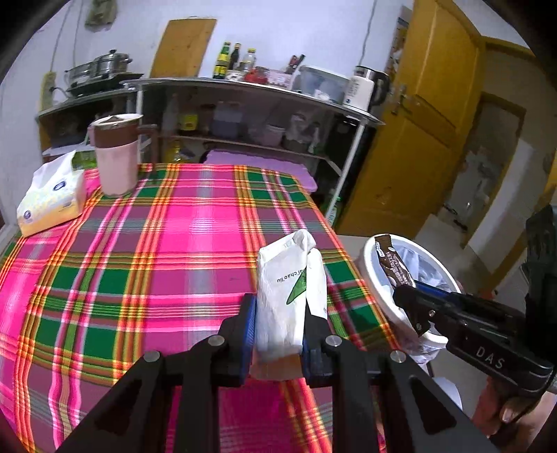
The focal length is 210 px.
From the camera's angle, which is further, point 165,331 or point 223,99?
point 223,99

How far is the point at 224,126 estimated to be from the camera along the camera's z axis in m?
1.016

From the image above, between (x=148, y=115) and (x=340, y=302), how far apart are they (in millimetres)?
1113

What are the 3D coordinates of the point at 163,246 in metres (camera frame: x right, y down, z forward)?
(-0.142, 0.003, 0.242)

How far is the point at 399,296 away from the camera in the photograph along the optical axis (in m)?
0.144

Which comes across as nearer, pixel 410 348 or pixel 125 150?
pixel 410 348

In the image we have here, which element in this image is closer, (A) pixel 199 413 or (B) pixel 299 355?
(A) pixel 199 413

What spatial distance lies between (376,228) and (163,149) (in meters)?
1.479

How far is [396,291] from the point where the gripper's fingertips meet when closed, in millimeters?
96

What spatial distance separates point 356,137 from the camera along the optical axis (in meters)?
0.856

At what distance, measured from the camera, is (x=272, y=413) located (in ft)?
0.438

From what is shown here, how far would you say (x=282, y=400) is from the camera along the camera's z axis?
14.4 centimetres

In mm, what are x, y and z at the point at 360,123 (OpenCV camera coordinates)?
(384, -548, 817)

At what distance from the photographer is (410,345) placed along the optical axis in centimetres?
22.1

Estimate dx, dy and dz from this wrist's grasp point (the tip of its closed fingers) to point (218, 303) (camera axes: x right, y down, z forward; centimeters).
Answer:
(-5.8, 2.6, 7.5)

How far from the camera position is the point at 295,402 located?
0.144 metres

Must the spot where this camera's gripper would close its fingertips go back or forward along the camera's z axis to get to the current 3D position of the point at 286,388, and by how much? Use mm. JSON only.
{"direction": "forward", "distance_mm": 23}

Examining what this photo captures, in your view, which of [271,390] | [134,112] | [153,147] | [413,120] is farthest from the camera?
[413,120]

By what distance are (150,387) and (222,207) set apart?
30.9 cm

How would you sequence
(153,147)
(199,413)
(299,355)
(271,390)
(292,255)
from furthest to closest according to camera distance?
(153,147), (271,390), (292,255), (299,355), (199,413)

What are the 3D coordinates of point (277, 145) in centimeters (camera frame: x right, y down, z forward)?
(1.0, -56.1, 113.2)

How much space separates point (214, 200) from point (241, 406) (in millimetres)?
302

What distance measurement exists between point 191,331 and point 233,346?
119mm

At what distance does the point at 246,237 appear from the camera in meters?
0.292

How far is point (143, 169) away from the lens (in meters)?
0.374

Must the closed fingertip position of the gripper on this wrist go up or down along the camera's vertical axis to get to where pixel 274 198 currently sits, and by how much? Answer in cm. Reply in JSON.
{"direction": "up", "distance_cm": 11.8}

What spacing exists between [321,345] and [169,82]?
0.980 m
